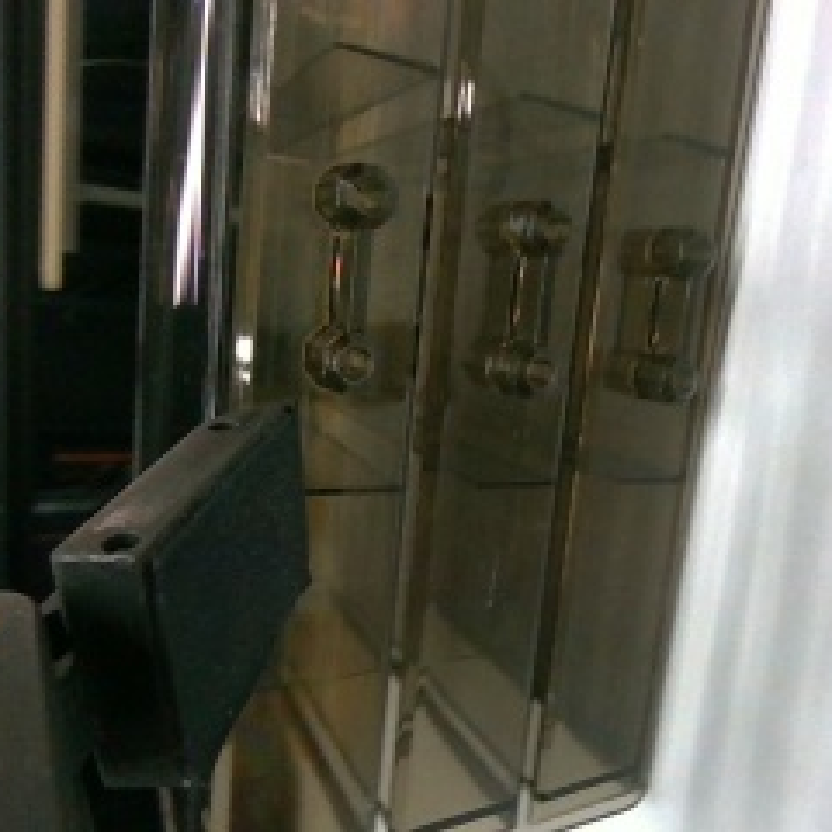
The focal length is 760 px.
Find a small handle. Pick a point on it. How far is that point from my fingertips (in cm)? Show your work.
Where the fingertips would meet: at (587, 466), depth ≈ 11.4 cm
Small handle: at (351, 188), depth ≈ 11.8 cm
Forward = object depth − fingertip depth = 11.8 − 11.4 = 0.4 cm
Right of the fingertips ≈ -3.7 cm
Down from the fingertips ≈ -4.3 cm
Straight-line distance = √(forward² + right² + down²) = √(0.4² + (-3.7)² + (-4.3)²) = 5.7 cm
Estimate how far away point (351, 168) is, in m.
0.118
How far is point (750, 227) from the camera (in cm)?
16.1
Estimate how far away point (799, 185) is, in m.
0.151
